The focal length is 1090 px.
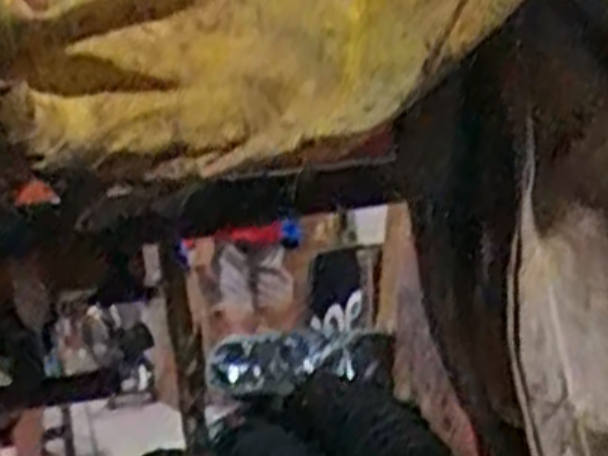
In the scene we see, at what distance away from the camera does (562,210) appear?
0.396m

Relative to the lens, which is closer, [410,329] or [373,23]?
[373,23]

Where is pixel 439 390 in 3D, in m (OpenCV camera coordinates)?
(0.294, 0.353, 2.391)

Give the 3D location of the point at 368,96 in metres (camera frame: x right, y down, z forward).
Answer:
(0.021, -0.044, 0.360)

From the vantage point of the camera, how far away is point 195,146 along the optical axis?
36.4 centimetres

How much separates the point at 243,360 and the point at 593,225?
89.89 inches

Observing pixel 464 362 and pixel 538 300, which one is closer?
pixel 538 300

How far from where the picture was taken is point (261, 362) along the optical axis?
8.746 ft

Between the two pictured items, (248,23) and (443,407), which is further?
(443,407)

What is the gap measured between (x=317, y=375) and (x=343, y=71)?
2.235 metres

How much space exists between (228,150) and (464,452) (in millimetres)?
2053

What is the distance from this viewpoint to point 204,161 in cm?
36.4

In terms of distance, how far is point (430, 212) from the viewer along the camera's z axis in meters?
0.479

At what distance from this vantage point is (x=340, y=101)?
36.8 cm

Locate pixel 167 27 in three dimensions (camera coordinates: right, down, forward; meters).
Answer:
(-0.051, -0.075, 0.407)

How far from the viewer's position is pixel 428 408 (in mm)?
2442

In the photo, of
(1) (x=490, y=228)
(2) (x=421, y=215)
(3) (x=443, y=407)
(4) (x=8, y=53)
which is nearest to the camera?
(4) (x=8, y=53)

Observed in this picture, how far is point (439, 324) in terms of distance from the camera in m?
0.481

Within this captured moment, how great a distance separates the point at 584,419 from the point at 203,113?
6.68 inches

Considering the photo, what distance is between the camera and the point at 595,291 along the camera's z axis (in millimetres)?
388

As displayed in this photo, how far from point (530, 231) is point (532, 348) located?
41mm

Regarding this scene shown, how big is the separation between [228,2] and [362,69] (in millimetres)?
70

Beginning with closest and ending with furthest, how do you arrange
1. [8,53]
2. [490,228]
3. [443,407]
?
[8,53], [490,228], [443,407]
